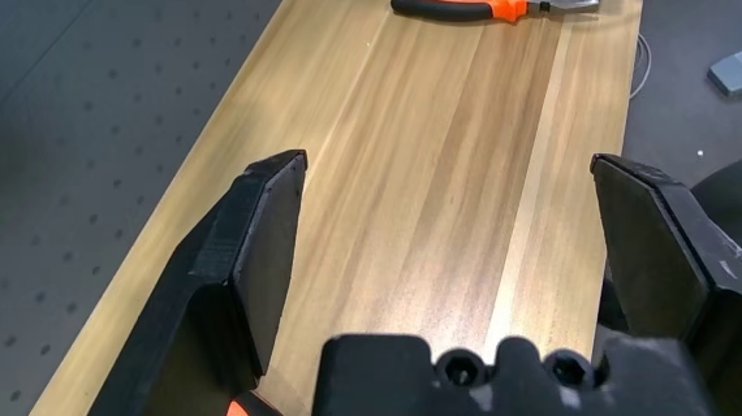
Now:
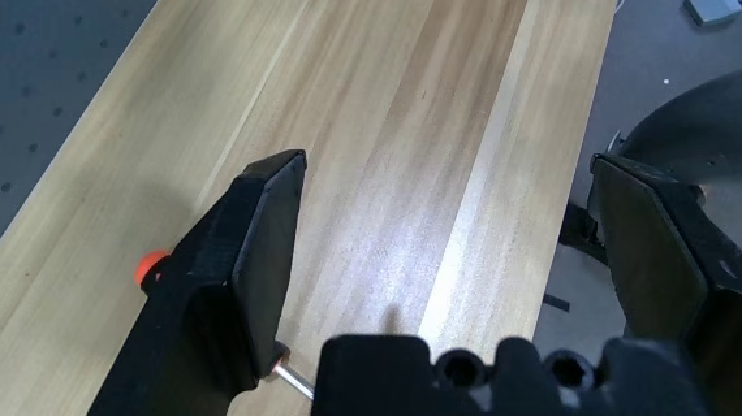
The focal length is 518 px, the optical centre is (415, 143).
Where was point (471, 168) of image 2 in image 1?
[503, 268]
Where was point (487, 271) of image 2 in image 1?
hidden
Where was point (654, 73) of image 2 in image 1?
[686, 146]
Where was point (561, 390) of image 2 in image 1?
on the gripper
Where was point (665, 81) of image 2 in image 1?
[699, 153]
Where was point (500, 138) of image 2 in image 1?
[528, 237]
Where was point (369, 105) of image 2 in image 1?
[401, 212]
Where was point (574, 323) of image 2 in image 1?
hidden
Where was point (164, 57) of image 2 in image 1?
[212, 177]
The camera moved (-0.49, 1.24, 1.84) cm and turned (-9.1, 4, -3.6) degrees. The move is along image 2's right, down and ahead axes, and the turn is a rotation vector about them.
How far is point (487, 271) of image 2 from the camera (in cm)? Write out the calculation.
Same point in image 1: hidden, so can't triangulate
Estimated depth ≈ 25.5 cm
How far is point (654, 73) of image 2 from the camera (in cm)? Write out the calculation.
Same point in image 1: (686, 146)
Lens distortion: small
Corrected for the turn = (686, 146) rotated by (9.1, -4, 3.6) degrees = (646, 80)
Disparity in x = 646 - 654 = -8 px, too small to triangulate
Estimated depth ≈ 91.9 cm
